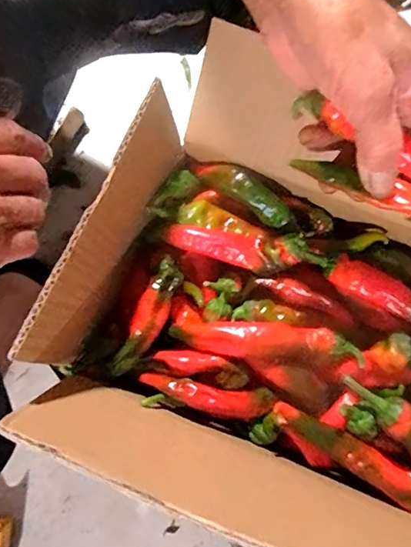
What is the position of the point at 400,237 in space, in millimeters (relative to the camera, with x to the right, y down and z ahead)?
(141, -26, 345)

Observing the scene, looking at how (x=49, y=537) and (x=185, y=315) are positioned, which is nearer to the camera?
(x=185, y=315)

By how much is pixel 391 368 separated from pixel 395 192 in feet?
0.393

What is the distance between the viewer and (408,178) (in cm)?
26.3

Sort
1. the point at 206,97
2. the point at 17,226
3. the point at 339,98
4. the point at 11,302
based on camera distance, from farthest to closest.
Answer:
the point at 11,302 → the point at 206,97 → the point at 17,226 → the point at 339,98

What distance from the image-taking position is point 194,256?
346 millimetres

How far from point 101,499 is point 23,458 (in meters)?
0.104

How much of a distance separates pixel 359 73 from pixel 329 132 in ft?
0.182

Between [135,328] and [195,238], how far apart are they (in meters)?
0.070

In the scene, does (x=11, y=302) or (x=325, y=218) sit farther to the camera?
(x=11, y=302)

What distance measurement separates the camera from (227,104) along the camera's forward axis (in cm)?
32.6

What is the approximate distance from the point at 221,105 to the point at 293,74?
8.2cm

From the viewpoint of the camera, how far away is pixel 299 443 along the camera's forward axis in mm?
325

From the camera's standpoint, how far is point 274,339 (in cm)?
31.9

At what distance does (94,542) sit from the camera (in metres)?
0.592

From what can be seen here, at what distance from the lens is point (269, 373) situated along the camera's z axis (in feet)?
1.076

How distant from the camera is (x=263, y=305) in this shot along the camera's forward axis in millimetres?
341

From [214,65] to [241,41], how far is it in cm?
2.5

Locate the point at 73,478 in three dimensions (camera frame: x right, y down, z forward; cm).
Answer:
(-15.6, 24.2, 61.2)

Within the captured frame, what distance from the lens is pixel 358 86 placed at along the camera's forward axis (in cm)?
21.3

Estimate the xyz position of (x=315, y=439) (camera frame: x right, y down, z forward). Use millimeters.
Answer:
(71, 105, 315)

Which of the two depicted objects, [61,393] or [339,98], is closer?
[339,98]

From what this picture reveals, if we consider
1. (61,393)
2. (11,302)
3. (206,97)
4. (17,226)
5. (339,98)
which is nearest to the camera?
(339,98)
